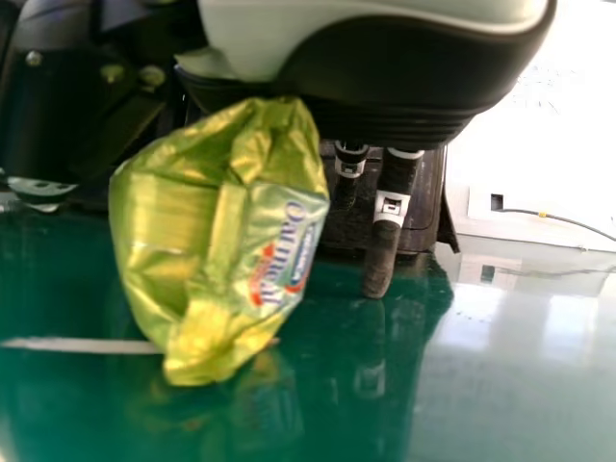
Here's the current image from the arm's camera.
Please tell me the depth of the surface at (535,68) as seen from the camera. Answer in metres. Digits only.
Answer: 0.842
